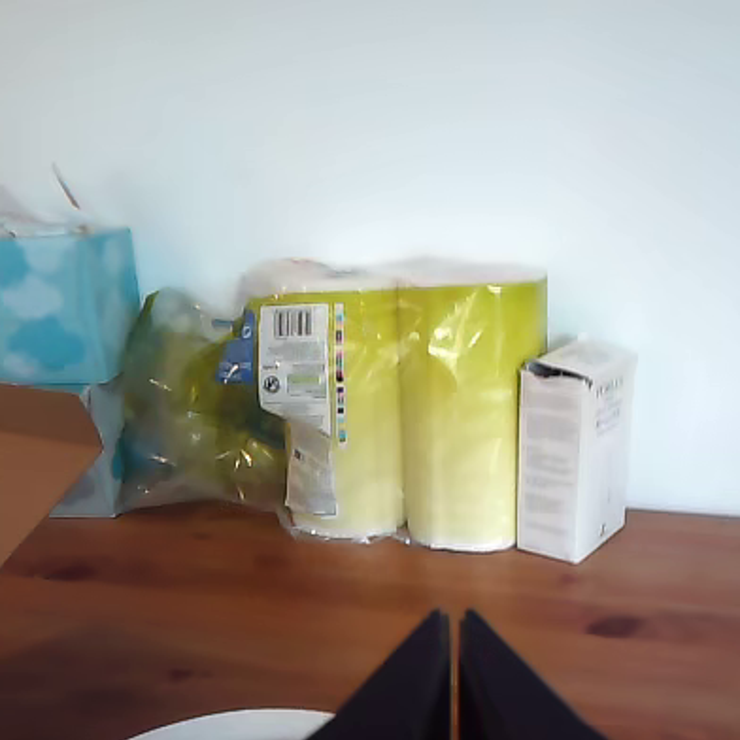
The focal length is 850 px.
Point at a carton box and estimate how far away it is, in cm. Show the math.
Pixel: (574, 391)
Opposite edges: (564, 559), (580, 342)
Apparent span = sqrt((580 - 564)**2 + (559 - 342)**2) = 218 px
Real span ~ 17.1 cm
Depth = focal length * real span / apparent span = 850 * 17.1 / 218 = 66.7 cm
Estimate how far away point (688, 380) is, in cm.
71.1
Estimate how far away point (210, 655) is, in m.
0.535
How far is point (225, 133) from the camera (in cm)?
73.2
